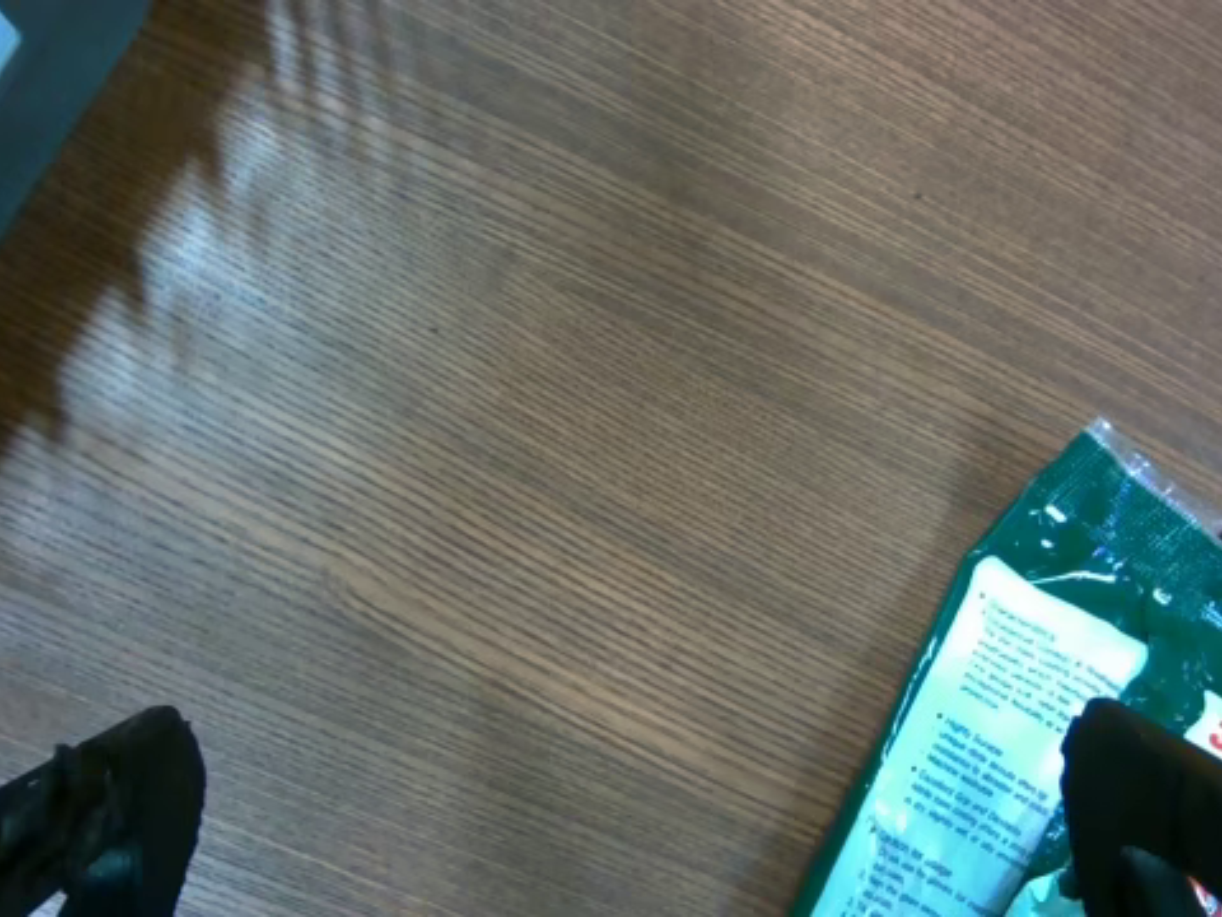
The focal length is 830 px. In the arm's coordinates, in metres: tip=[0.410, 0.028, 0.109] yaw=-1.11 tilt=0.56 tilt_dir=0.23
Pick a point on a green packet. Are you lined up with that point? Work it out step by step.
Green packet: at (1116, 599)
Where the gripper would land: (561, 628)
Offset right in the image ≈ 0.152 m
Offset up in the image ≈ 0.008 m
Image right, in the arm's axes = (cos(yaw), sin(yaw)) = (cos(-1.11), sin(-1.11)) = (0.445, -0.896)
Image up, in the arm's axes = (-sin(yaw), cos(yaw)) = (0.896, 0.445)
Move = offset right · image right + offset up · image up = 0.152 · (0.445, -0.896) + 0.008 · (0.896, 0.445) = (0.075, -0.133) m
Goal = tip + move = (0.410, 0.028) + (0.075, -0.133) = (0.485, -0.105) m
Length of the move = √(0.075² + (-0.133)²) = 0.153 m
Lined up (within 0.02 m)? 0.153 ≥ 0.02, so no
